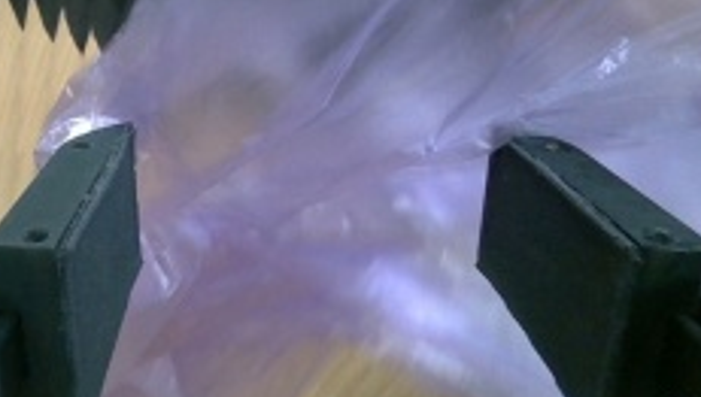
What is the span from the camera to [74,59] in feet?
0.748

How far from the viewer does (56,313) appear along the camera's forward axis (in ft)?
0.216

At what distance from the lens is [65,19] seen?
218 mm

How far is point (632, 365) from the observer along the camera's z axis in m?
0.079

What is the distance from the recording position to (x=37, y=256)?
6.4 cm
